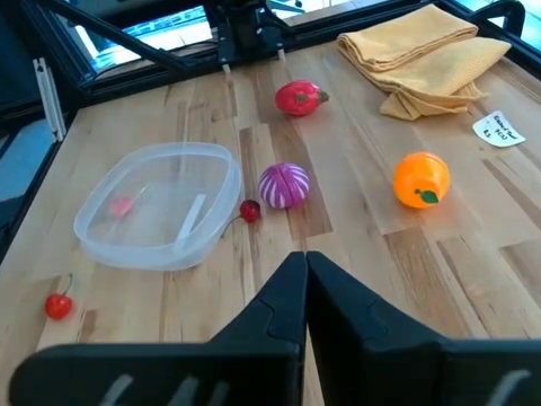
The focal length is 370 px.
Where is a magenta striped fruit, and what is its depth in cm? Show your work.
Location: (283, 186)
Edges: (258, 185), (308, 185)
Size in the image = 308 - 258 = 50 px
Real size ≈ 5.5 cm
Distance from the camera = focal length * real size / size in the image = 370 * 5.5 / 50 = 40.7 cm
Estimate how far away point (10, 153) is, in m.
2.340
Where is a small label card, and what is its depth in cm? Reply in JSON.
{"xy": [494, 129], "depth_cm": 43.5}
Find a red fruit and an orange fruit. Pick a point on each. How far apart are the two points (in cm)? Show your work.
Red fruit: at (301, 96), depth ≈ 51.8 cm
Orange fruit: at (420, 181), depth ≈ 35.3 cm
Gap in the image plane ≈ 16.5 cm
Depth gap = 51.8 - 35.3 = 16.5 cm
Total distance = sqrt(gap in the image plane^2 + depth gap^2) = sqrt(16.5^2 + 16.5^2) = 23.3 cm
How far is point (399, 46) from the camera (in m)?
0.606
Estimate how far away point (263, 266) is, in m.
0.365
